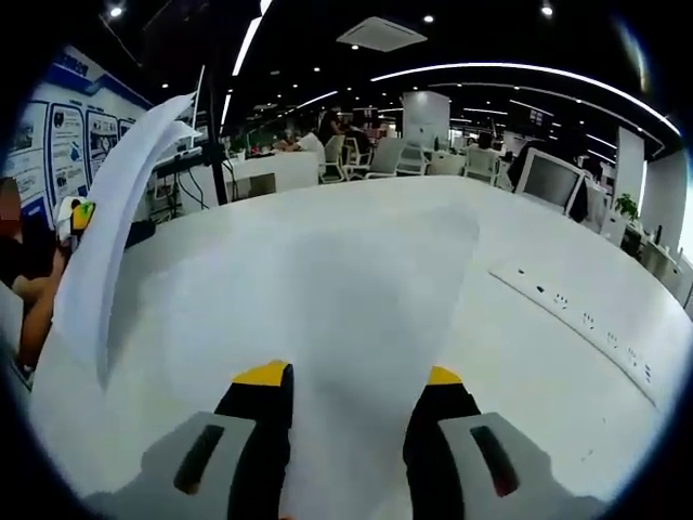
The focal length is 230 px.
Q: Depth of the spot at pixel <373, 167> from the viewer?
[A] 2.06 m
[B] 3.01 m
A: A
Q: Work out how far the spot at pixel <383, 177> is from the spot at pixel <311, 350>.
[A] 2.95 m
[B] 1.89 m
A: B
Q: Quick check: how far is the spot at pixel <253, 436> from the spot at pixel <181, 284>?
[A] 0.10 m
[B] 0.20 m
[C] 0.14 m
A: B
